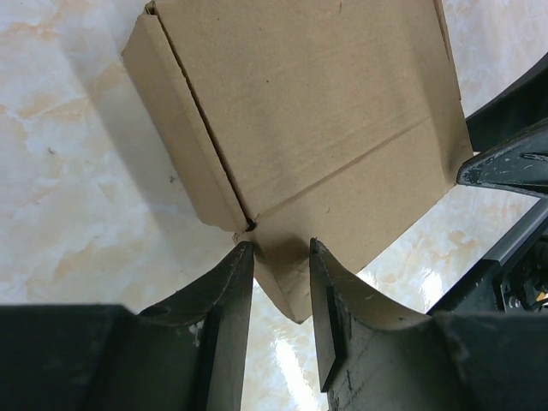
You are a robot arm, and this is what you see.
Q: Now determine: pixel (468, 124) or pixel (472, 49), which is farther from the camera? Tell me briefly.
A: Looks like pixel (472, 49).
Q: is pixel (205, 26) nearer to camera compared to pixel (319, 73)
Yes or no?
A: Yes
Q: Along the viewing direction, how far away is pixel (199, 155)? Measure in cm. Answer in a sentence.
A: It's roughly 13.5 cm from the lens.
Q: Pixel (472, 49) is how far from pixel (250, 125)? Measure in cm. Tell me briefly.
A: approx 30.2 cm
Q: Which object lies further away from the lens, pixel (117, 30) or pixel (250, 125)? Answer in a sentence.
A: Pixel (117, 30) is further.
